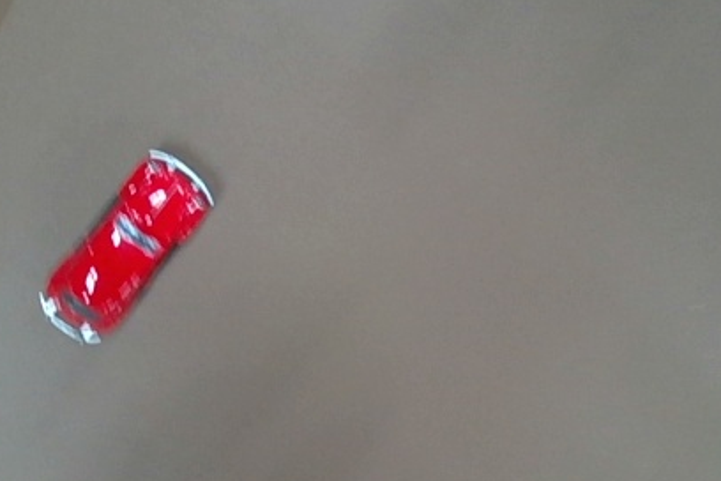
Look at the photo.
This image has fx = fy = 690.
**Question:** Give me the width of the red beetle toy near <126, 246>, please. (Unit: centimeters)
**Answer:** 4

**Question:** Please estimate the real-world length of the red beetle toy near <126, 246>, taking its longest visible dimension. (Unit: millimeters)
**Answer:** 122

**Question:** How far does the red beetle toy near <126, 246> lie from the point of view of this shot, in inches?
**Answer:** 15

